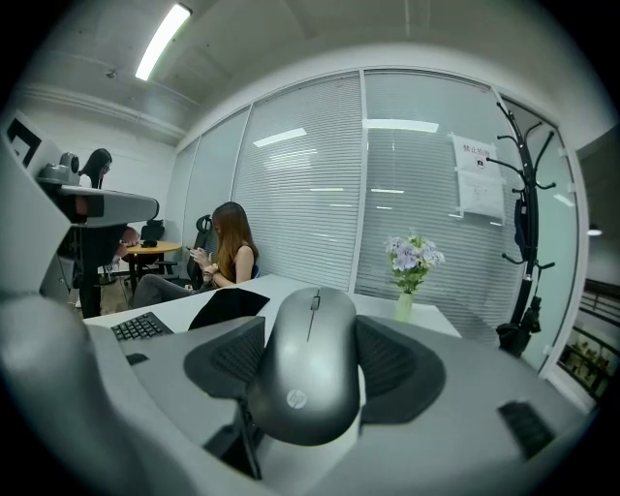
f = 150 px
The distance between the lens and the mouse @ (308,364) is 6.3 centimeters.
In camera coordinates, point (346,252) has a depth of 77.2 centimeters.
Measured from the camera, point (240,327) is 6.7 centimeters away.
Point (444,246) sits 56.8 centimeters from the camera.
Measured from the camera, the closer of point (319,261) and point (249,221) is point (319,261).
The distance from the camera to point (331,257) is 80.5 centimeters.
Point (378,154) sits 67.1 centimeters from the camera.
